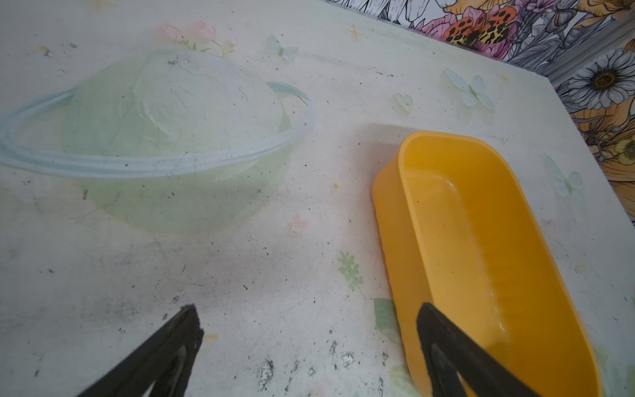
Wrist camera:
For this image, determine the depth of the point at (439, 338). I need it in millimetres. 81
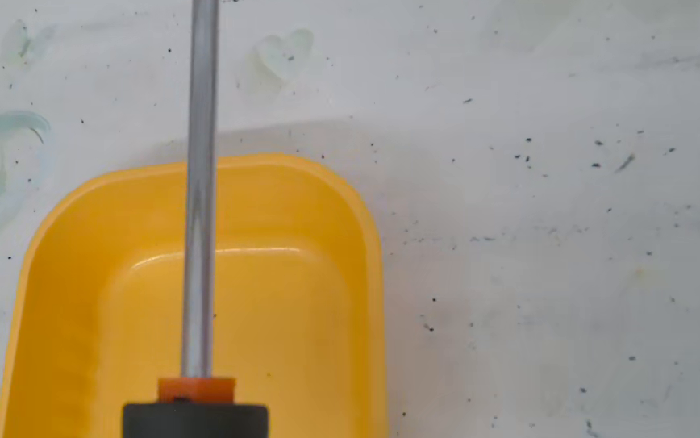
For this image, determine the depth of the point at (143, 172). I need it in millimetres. 241
